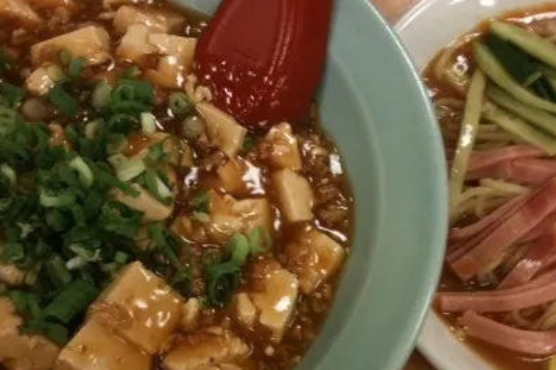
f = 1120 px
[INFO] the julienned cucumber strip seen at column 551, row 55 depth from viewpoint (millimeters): 463
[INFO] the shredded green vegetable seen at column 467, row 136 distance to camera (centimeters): 45.6
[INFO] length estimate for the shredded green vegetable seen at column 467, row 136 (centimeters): 5.9
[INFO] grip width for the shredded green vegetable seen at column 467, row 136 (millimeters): 7
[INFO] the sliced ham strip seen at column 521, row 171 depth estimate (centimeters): 44.9
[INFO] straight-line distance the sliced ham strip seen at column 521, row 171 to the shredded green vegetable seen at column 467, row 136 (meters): 0.026
